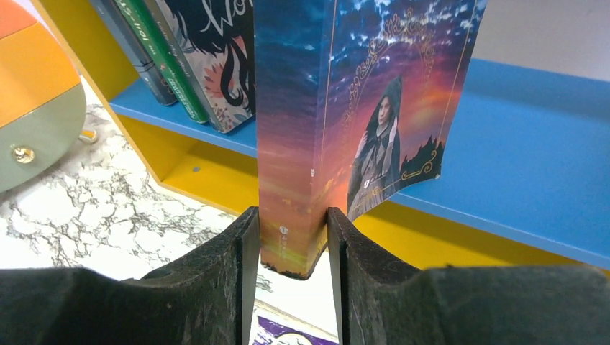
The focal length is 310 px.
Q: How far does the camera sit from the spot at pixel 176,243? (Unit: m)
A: 0.366
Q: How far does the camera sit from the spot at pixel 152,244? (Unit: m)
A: 0.367
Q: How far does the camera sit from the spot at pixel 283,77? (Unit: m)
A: 0.100
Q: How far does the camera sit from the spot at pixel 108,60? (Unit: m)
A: 0.295
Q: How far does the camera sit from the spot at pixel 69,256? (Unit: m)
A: 0.361
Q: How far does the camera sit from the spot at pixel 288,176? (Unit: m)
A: 0.120
